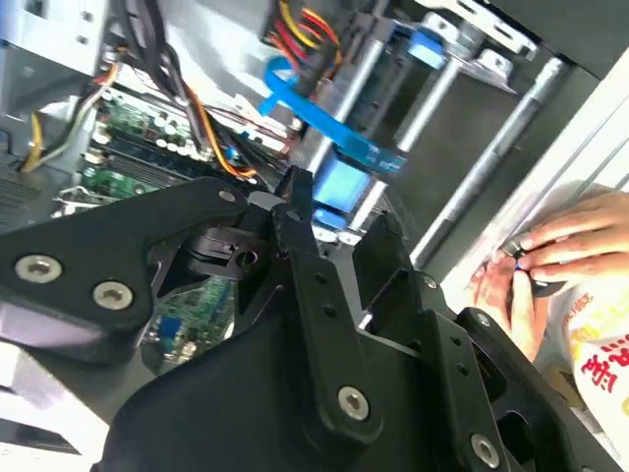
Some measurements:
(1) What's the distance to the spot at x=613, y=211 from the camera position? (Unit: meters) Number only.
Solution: 0.400
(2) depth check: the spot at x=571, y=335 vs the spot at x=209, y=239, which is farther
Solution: spot at x=571, y=335
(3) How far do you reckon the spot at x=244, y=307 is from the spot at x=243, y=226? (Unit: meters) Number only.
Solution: 0.023
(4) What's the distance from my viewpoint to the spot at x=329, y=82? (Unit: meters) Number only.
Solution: 0.252
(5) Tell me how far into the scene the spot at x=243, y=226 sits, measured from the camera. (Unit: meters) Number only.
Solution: 0.115
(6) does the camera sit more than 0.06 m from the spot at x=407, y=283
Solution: Yes.
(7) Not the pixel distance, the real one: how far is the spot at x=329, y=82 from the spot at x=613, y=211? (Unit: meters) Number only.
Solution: 0.344
